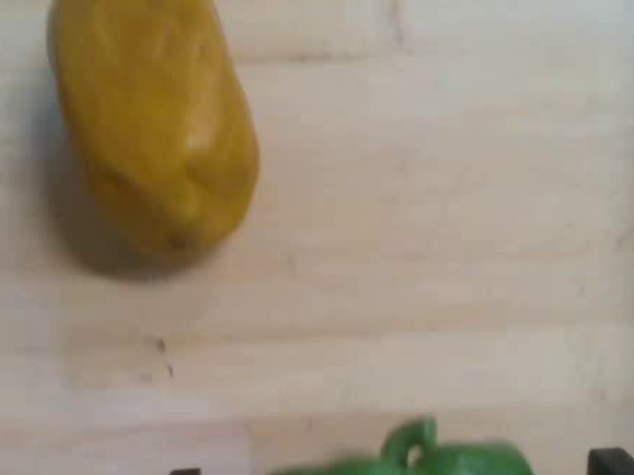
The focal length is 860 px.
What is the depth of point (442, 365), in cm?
27.3
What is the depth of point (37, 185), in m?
0.28
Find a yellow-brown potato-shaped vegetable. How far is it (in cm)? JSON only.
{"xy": [153, 103], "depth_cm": 23.0}
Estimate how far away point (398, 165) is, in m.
0.29
